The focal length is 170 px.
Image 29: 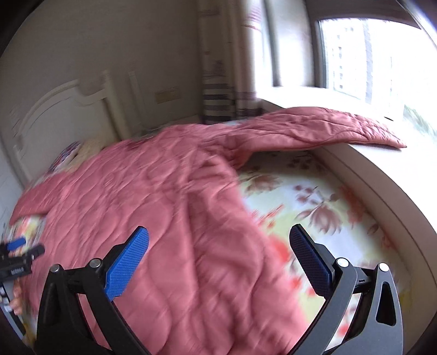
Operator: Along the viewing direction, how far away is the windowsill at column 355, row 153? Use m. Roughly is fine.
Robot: 0.18
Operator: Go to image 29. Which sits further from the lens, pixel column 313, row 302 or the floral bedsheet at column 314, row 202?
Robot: floral bedsheet at column 314, row 202
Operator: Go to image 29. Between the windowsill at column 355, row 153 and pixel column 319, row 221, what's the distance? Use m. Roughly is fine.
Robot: 0.11
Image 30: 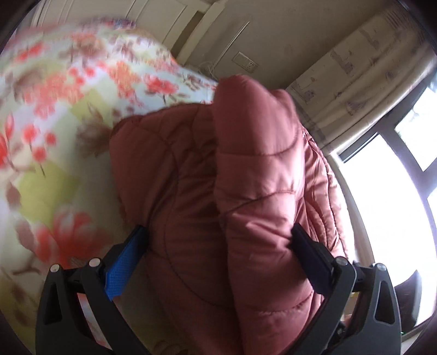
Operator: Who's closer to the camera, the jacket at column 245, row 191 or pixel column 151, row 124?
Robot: jacket at column 245, row 191
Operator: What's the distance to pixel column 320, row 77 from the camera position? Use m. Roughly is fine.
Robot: 0.75
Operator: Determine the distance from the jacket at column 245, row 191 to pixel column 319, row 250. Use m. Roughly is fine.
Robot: 0.05
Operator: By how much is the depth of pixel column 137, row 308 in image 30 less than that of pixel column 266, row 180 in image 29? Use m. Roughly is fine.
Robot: 0.18
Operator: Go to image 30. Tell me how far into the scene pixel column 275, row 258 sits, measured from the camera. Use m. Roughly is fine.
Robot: 0.08
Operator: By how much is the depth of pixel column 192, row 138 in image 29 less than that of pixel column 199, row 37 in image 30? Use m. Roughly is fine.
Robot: 0.36
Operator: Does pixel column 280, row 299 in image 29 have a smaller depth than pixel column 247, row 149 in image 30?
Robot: No
